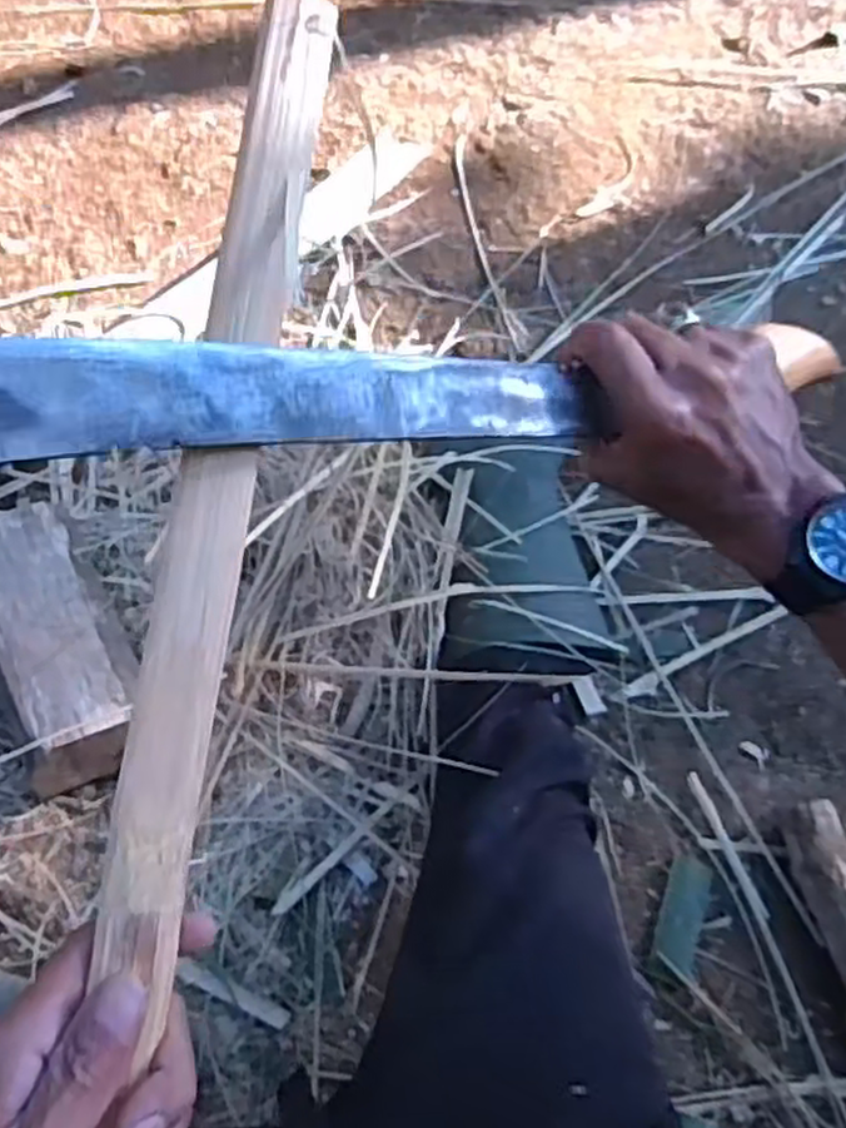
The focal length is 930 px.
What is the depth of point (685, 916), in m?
0.844
